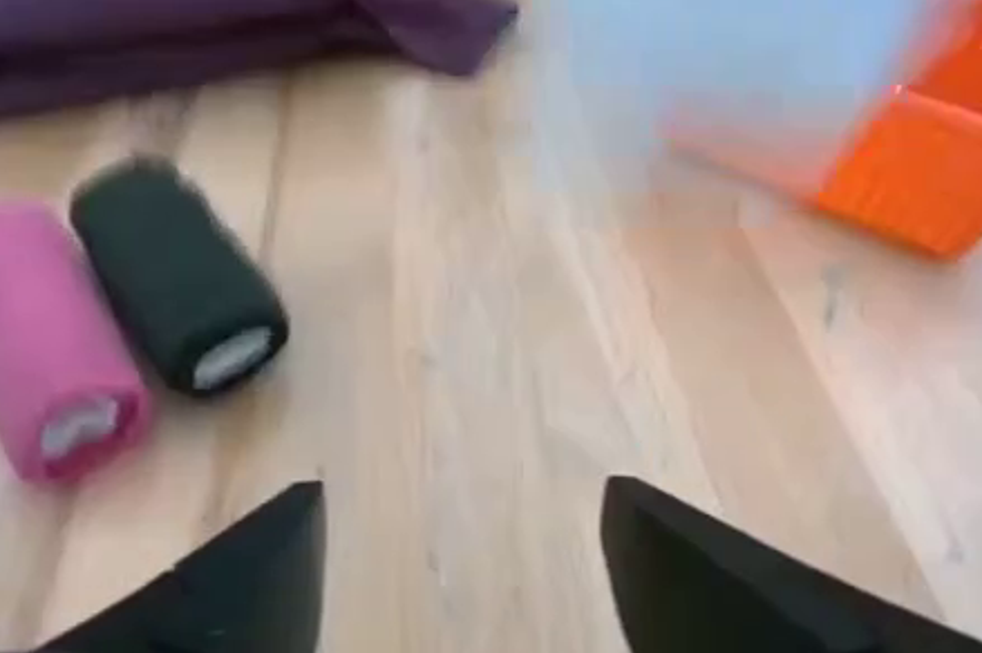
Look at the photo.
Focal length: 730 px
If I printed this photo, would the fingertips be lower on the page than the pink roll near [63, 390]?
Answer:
Yes.
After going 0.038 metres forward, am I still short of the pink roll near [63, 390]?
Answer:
Yes.
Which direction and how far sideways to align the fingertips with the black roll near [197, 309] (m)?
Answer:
0.068 left
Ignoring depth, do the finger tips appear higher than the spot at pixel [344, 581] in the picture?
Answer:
Yes.
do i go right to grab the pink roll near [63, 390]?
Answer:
No.
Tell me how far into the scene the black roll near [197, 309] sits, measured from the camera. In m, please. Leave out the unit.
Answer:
0.216
